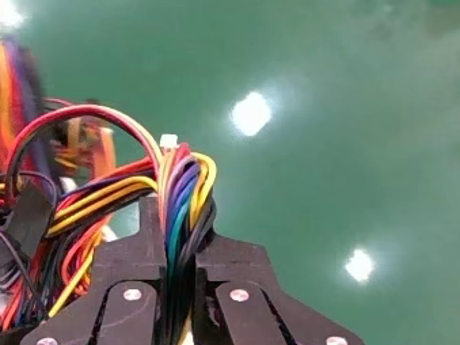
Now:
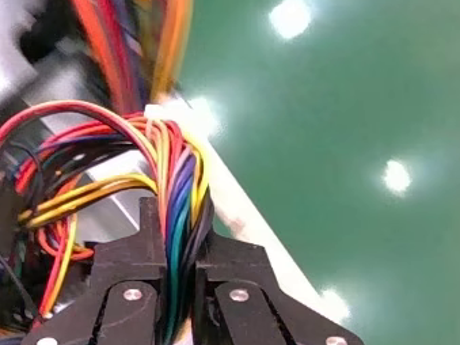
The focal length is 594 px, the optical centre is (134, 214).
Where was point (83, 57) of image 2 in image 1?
hidden
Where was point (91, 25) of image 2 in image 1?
hidden
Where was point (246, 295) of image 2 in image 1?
on the gripper
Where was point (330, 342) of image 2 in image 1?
on the gripper
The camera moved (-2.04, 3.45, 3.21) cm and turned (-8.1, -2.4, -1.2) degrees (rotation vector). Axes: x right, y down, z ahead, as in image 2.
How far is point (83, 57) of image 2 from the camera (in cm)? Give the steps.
Match in image 1: hidden, so can't triangulate
Depth by eye ≈ 31.6 cm
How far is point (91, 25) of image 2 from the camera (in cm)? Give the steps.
Match in image 1: hidden, so can't triangulate
Depth by eye ≈ 27.3 cm
